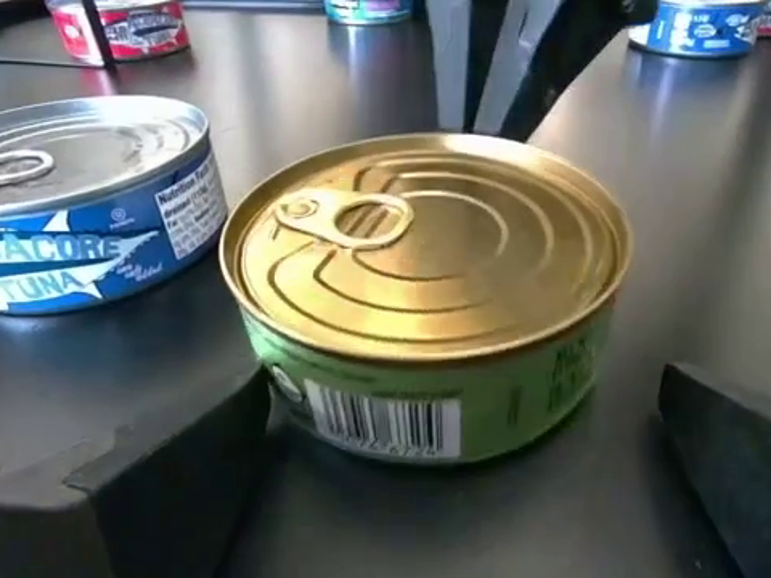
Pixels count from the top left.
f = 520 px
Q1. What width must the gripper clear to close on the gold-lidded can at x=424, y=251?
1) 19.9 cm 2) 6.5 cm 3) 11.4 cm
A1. 2

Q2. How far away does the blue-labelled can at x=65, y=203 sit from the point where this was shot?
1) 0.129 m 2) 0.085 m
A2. 1

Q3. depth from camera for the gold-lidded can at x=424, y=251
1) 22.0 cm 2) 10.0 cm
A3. 2

